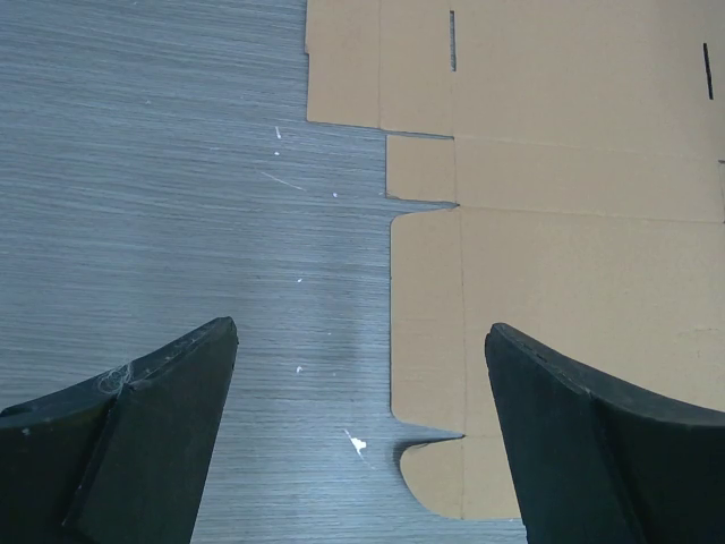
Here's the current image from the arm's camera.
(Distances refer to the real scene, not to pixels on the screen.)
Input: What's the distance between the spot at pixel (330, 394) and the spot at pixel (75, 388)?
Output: 251 mm
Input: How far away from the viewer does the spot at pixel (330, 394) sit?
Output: 324 mm
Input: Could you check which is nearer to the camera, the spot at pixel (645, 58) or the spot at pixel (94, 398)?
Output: the spot at pixel (94, 398)
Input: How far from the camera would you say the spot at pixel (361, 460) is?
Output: 321 mm
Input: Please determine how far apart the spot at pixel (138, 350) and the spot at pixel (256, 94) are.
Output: 214 mm
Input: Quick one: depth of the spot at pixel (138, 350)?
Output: 311 mm
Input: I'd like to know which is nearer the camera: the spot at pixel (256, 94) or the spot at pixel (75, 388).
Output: the spot at pixel (75, 388)
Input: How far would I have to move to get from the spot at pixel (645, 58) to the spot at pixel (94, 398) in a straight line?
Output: 511 mm
